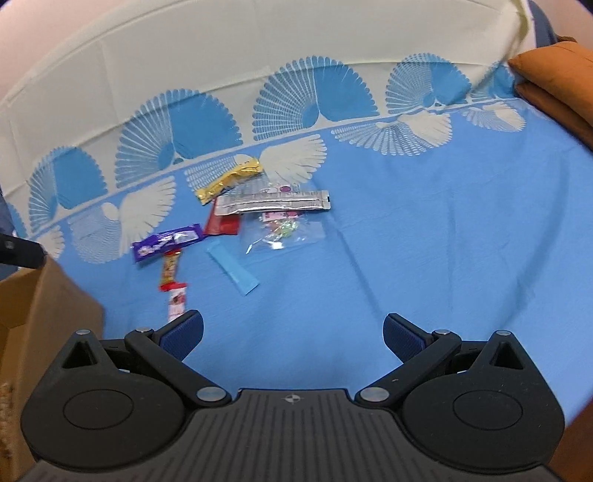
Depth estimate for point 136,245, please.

Roughly 377 mm from the viewpoint.

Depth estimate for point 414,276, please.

Roughly 293 mm from the viewpoint.

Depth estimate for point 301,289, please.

Roughly 313 mm from the viewpoint.

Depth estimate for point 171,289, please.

Roughly 345 mm from the viewpoint.

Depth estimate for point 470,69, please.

Roughly 517 mm from the viewpoint.

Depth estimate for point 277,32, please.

Roughly 433 mm from the viewpoint.

